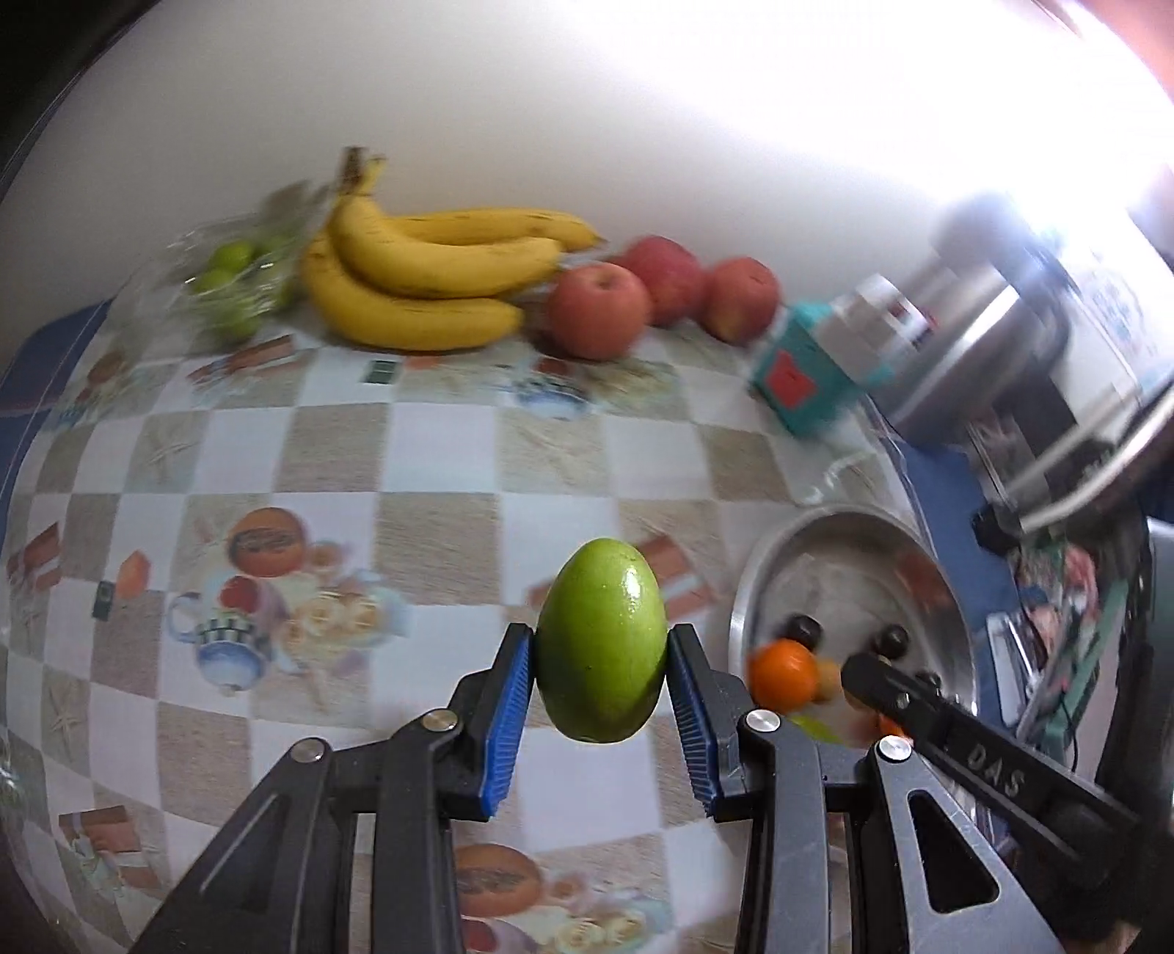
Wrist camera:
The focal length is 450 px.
- So to get the steel bowl near <841, 564> to the green fruit near <601, 641>, are we moving it closer to the camera or farther from the camera?
= closer
- In terms of the image's left and right, which way does the green fruit near <601, 641> go to reach the steel bowl near <841, 564>?
= right
- Does the green fruit near <601, 641> span less than 2 cm in width? True or false?
= False
